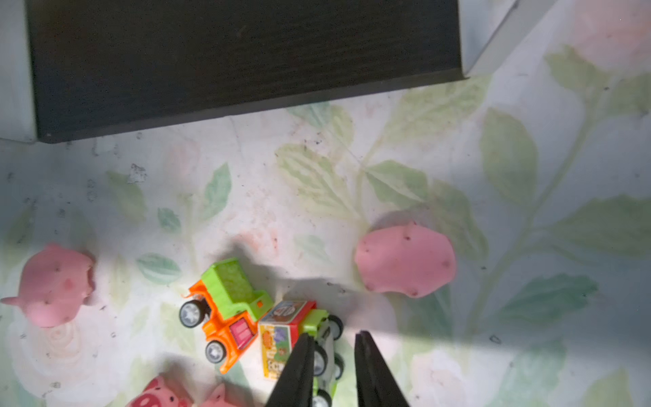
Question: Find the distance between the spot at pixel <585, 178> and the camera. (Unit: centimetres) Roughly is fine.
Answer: 11 centimetres, roughly.

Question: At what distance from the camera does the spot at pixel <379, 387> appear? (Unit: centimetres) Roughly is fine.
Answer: 6 centimetres.

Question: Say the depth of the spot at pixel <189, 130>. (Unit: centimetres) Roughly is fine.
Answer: About 15 centimetres from the camera.

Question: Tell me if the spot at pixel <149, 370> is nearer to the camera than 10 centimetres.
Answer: Nope

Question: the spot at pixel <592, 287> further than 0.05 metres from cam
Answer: Yep

